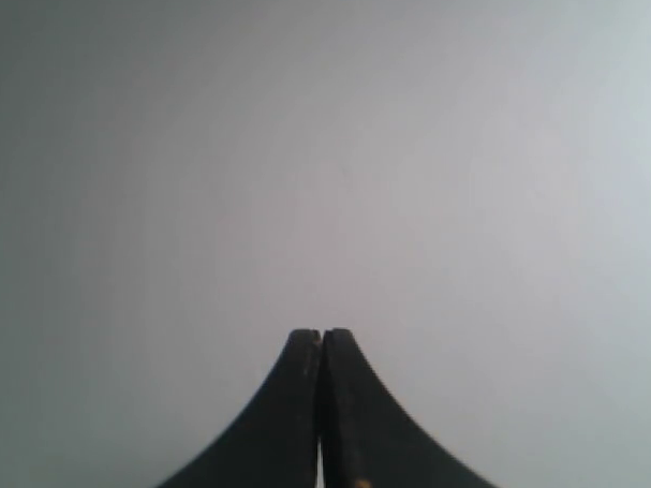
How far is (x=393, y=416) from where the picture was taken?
8.2 cm

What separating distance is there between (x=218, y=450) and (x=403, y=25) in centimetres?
43.1

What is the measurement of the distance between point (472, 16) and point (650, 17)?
0.485ft

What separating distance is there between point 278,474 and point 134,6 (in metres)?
0.452

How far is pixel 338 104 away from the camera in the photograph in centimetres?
41.9

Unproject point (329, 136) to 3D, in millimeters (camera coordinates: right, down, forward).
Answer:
(3, -84, 412)

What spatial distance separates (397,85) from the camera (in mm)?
427

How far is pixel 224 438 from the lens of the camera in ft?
0.248

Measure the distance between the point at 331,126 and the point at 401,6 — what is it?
125 mm

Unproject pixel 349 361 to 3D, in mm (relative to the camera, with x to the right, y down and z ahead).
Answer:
(4, 22, 100)

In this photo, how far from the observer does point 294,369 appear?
3.78 inches

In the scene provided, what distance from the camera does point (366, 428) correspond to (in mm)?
79

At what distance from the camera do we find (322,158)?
0.407 meters

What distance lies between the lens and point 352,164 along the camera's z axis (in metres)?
0.406

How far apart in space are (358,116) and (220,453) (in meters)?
0.372

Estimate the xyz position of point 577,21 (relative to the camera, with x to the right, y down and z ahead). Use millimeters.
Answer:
(210, -185, 440)

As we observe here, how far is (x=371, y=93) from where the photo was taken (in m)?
0.425
